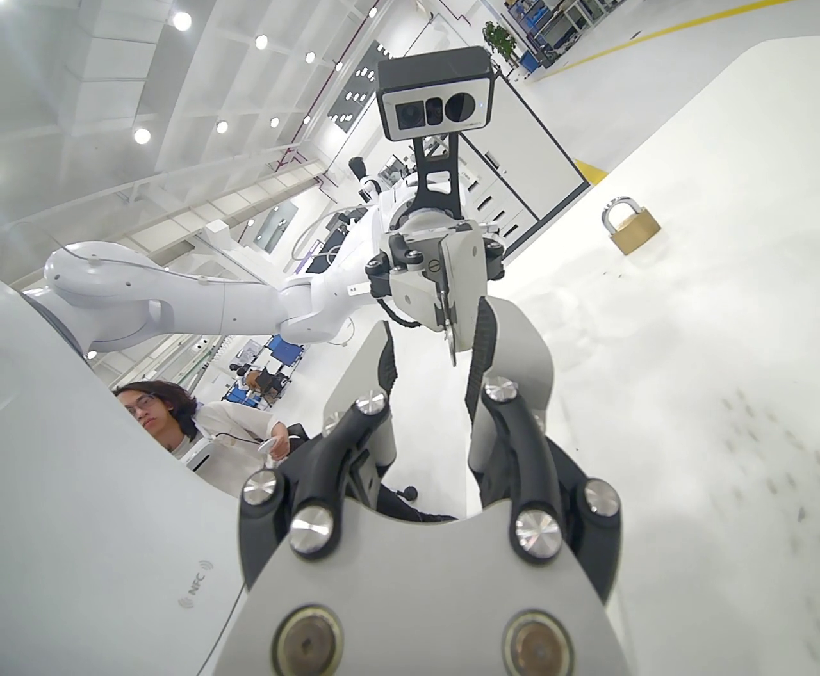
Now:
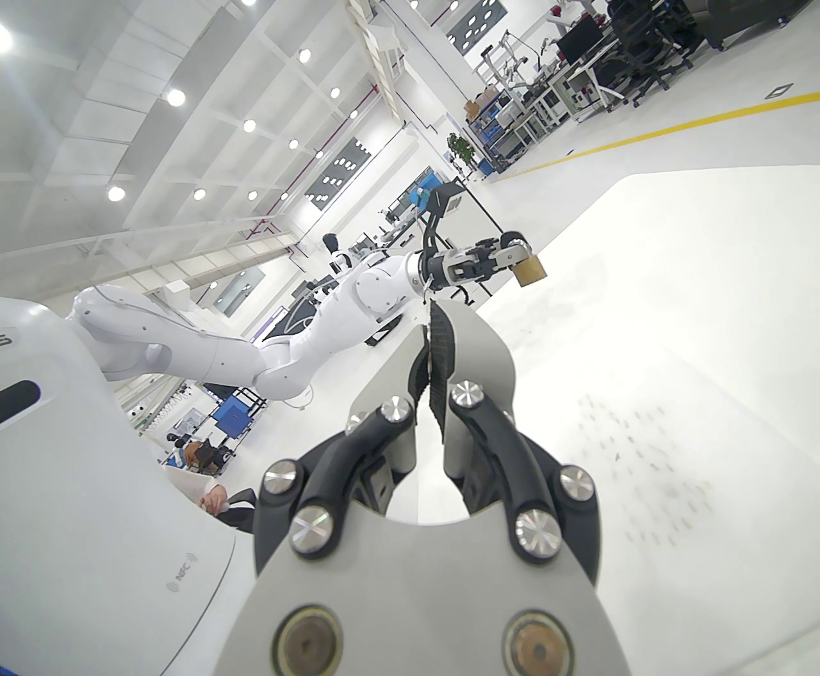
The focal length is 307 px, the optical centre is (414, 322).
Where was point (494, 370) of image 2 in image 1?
moved
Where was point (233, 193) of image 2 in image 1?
[255, 121]
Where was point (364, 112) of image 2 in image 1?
[384, 8]
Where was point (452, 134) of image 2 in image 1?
[489, 23]
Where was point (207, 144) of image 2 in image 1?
[221, 69]
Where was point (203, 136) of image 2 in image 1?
[215, 60]
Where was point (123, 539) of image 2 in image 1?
[124, 555]
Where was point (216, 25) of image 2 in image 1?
out of view
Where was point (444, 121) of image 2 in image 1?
[479, 8]
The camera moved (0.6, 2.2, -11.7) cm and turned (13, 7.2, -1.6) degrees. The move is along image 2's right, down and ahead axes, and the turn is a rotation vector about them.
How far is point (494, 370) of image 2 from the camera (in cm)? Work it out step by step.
In image 1: it moved, so can't triangulate
Depth by eye ~ 9.7 cm
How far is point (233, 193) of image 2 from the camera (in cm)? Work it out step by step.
In image 1: (255, 121)
Lens distortion: too large to triangulate
Depth by eye ~ 541.7 cm
